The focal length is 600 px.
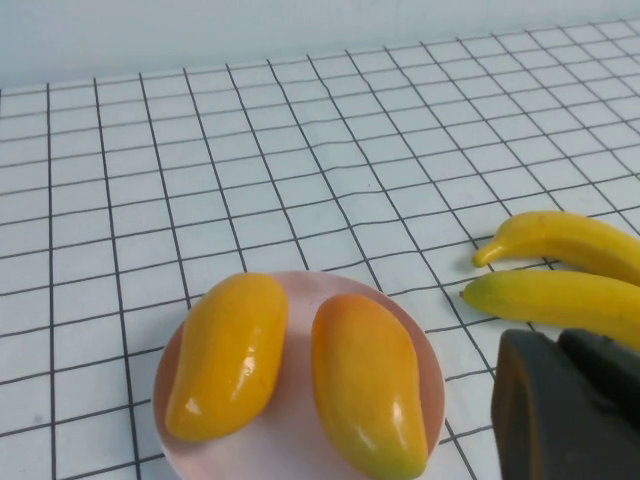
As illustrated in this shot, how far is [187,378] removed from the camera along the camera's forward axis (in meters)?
0.350

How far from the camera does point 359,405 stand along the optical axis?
0.330m

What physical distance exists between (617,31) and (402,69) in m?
0.287

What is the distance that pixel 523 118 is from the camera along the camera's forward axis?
0.615 m

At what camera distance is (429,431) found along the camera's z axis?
0.369m

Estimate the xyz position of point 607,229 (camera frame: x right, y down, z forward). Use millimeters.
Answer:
(222, -14, 464)

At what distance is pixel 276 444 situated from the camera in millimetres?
374

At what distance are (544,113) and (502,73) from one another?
80mm

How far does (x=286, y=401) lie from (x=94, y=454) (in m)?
0.120

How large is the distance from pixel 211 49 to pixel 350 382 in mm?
452

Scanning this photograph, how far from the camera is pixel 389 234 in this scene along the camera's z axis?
500mm

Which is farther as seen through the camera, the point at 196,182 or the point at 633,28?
the point at 633,28

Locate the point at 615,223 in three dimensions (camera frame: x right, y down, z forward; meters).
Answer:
(0.252, -0.021, 0.514)

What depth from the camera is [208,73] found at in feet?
2.180

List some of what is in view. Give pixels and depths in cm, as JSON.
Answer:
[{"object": "pink plate", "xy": [301, 440], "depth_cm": 37.6}, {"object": "mangoes", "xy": [228, 355], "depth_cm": 35.4}]

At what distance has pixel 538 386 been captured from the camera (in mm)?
87

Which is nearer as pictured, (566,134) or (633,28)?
(566,134)

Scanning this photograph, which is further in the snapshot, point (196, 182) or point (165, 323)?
point (196, 182)
